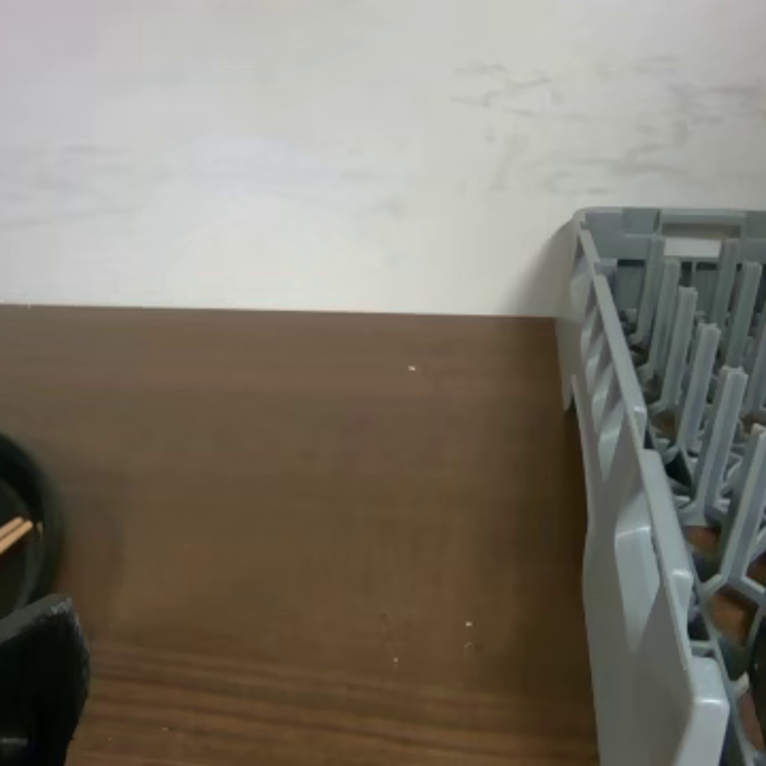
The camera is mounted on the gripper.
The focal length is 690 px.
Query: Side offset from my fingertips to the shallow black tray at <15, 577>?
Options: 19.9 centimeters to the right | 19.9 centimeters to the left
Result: 19.9 centimeters to the left
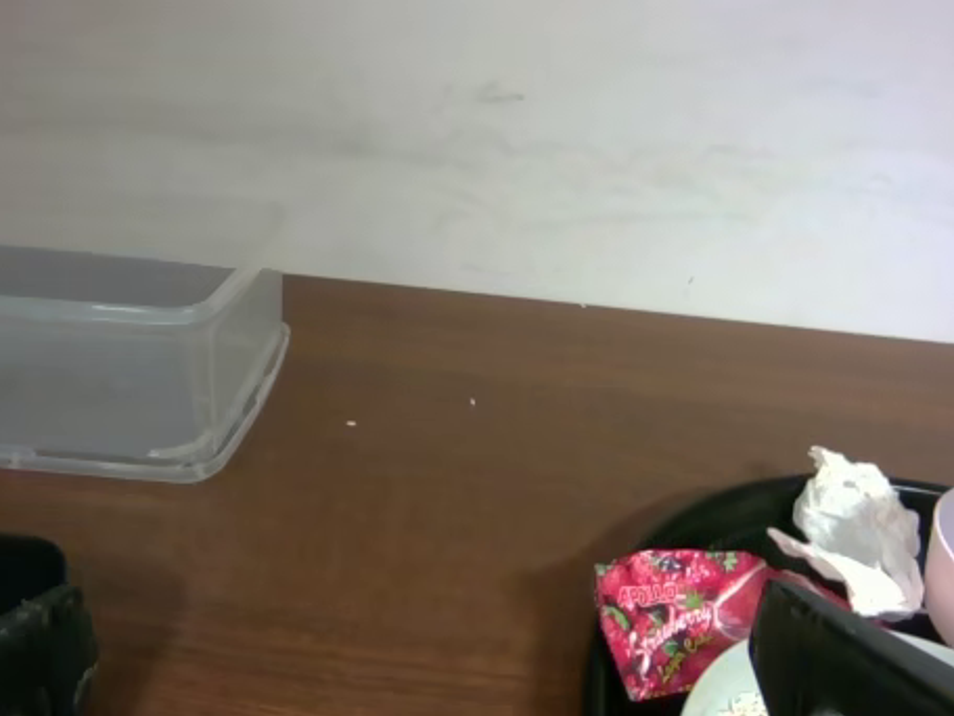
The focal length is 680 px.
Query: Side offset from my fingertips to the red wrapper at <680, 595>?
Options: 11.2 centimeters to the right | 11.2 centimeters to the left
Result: 11.2 centimeters to the right
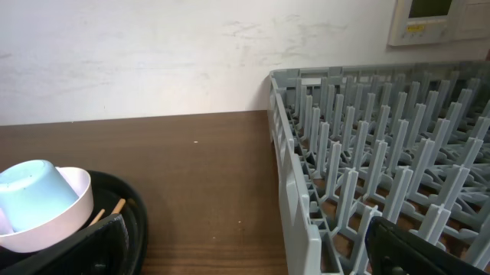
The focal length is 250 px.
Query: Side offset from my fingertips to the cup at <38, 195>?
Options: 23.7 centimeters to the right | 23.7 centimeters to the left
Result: 23.7 centimeters to the left
